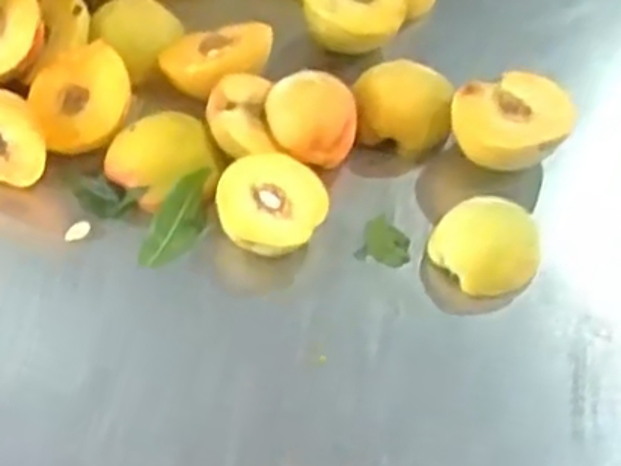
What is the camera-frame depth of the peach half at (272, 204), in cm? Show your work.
Edge pixels: (214, 202), (330, 202)
Actual size across the view ~ 6.1 cm
Size in pixels = 330 - 214 = 116 px
Focal length ~ 890 px
Distance = focal length * actual size / size in pixels = 890 * 6.1 / 116 = 46.8 cm
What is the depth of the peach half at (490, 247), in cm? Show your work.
Edge pixels: (426, 247), (540, 247)
Actual size across the view ~ 5.9 cm
Size in pixels = 540 - 426 = 114 px
Distance = focal length * actual size / size in pixels = 890 * 5.9 / 114 = 46.1 cm
